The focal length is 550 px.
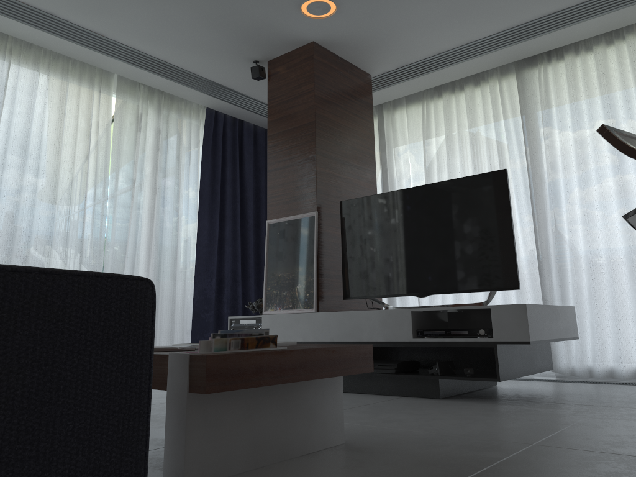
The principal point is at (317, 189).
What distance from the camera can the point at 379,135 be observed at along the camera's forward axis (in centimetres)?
552

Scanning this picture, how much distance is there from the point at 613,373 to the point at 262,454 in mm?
3181

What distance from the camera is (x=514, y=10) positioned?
3885 mm

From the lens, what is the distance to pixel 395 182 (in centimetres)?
534

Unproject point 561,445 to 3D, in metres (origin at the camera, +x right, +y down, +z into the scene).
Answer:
(0.83, 0.88, 1.88)

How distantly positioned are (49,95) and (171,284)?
1.85 m

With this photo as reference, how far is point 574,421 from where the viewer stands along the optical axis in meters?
2.32

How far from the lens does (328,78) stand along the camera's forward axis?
4.31 metres

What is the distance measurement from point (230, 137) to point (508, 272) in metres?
3.41

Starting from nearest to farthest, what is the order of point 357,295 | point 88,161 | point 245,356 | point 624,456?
point 245,356
point 624,456
point 357,295
point 88,161

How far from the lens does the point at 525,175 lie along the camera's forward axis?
178 inches

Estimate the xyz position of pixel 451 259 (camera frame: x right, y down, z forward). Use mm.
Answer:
(813, 429, 3347)

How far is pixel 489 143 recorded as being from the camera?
476cm

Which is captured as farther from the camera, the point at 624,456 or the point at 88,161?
the point at 88,161

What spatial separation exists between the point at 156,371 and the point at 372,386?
2049 millimetres

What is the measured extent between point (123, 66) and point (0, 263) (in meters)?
1.82

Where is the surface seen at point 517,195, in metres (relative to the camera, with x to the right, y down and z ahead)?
(1.64, 0.05, 4.52)

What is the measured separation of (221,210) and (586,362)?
342 cm

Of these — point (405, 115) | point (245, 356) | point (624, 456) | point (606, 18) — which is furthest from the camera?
point (405, 115)

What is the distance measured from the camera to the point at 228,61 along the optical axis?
453 cm

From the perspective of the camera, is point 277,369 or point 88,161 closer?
point 277,369

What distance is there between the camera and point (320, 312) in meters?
3.66

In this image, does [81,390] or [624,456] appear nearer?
[81,390]
